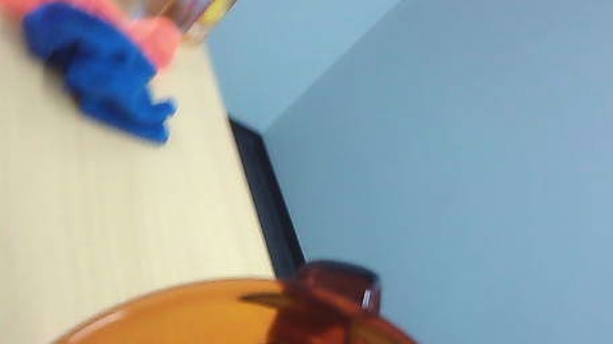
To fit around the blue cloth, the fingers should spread 0.076 meters.
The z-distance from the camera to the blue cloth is 0.598 meters.
